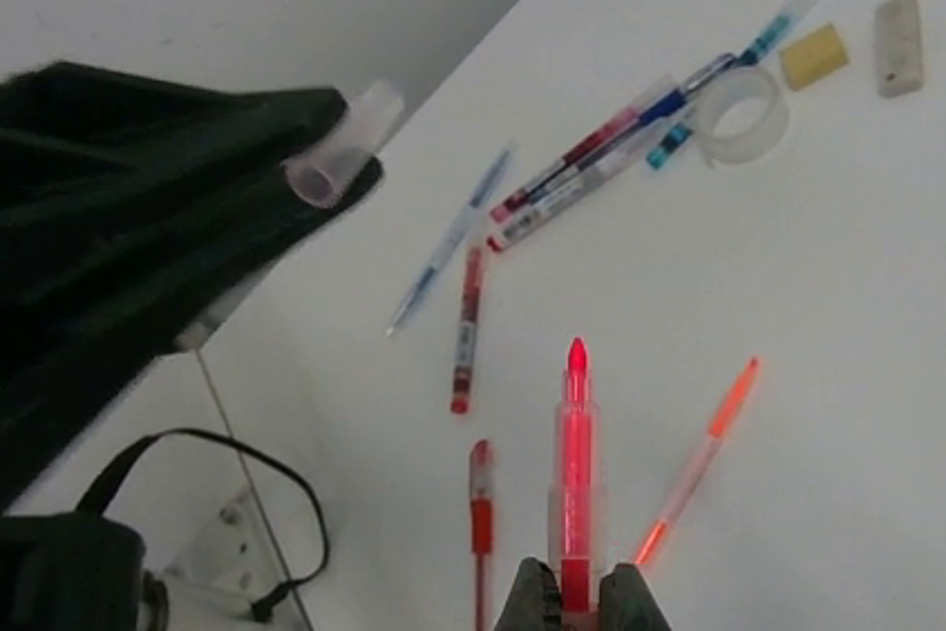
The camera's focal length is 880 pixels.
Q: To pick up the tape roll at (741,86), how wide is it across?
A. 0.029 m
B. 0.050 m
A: B
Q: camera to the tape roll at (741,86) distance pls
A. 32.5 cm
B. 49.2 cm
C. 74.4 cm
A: B
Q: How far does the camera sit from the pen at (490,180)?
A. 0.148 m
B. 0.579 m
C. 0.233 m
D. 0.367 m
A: B
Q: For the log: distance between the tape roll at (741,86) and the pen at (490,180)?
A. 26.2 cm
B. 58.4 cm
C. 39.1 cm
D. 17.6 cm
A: D
